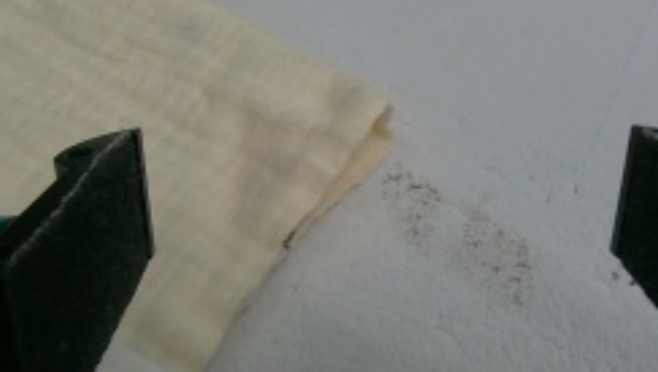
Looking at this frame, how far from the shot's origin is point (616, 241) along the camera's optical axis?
0.10 meters

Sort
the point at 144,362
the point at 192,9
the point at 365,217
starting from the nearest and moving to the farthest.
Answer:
the point at 144,362 < the point at 365,217 < the point at 192,9

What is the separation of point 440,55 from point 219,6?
8.7 cm

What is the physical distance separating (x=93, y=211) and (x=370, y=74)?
0.14 metres

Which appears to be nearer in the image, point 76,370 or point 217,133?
point 76,370

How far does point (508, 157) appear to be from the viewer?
0.611 ft

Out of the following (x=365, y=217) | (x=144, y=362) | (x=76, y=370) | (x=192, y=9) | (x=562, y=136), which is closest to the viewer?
(x=76, y=370)

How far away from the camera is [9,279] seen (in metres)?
0.06

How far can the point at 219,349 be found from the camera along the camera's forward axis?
147mm

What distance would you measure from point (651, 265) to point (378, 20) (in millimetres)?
154

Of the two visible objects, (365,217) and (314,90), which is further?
(314,90)

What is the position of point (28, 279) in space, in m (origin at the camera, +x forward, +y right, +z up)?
(0.067, -0.034, -0.011)

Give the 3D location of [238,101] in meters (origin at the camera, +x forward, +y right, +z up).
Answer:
(0.195, -0.030, 0.029)

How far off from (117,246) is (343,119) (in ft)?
0.37

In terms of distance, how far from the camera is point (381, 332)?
0.496ft

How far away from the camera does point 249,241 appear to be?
6.48 inches

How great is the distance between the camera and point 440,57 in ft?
0.70

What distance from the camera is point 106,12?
0.719 ft

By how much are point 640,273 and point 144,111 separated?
151 mm

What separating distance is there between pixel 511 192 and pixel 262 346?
8.6 cm

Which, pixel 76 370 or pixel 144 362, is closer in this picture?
pixel 76 370

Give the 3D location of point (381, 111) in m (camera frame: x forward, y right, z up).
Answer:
(0.195, 0.017, 0.025)

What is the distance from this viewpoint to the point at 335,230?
168 millimetres
